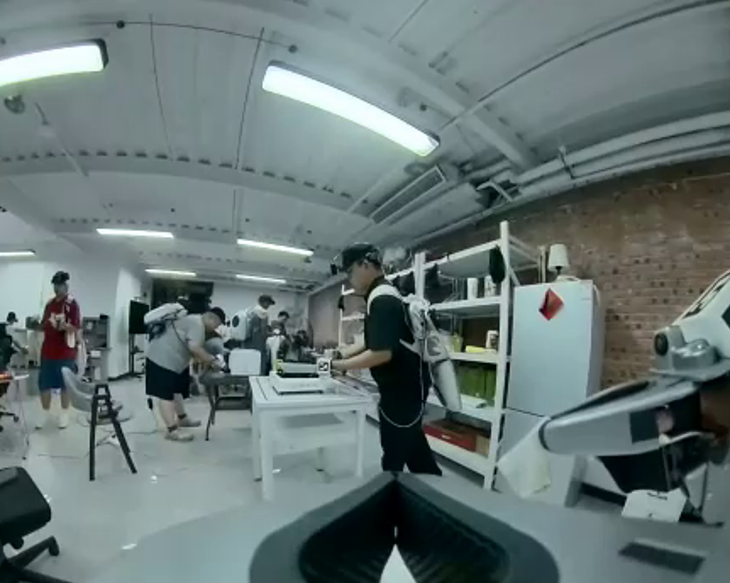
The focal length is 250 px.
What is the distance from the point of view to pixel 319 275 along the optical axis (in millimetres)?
5560

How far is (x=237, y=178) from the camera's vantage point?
2.750 metres

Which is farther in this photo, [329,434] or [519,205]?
[519,205]

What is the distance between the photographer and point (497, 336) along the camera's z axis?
1779mm

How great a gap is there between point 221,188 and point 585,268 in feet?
13.335

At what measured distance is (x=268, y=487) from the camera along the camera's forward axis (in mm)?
956

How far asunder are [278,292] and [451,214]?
4.070m

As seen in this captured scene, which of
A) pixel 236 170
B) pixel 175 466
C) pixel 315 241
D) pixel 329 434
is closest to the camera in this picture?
pixel 329 434

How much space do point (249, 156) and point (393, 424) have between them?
289.6cm

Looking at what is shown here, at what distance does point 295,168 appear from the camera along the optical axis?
280.6 centimetres

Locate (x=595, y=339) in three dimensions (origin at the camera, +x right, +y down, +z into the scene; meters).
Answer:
(1.373, 0.224, 1.169)

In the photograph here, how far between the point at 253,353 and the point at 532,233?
119.78 inches

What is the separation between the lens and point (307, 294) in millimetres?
6141

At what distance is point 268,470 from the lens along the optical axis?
38.77 inches

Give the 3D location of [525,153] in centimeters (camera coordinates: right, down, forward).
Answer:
(136.1, -128.1, 195.2)

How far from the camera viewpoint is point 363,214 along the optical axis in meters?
3.389

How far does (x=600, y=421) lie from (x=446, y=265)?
2317 millimetres

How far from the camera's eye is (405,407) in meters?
1.216

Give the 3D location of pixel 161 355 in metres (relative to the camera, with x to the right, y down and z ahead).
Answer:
(-2.015, 0.528, 2.129)

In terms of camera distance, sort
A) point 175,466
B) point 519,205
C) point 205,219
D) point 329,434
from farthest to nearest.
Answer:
point 205,219
point 519,205
point 175,466
point 329,434

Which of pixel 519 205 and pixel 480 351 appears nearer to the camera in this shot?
pixel 480 351

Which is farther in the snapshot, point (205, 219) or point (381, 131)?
point (205, 219)

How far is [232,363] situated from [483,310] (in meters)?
2.508
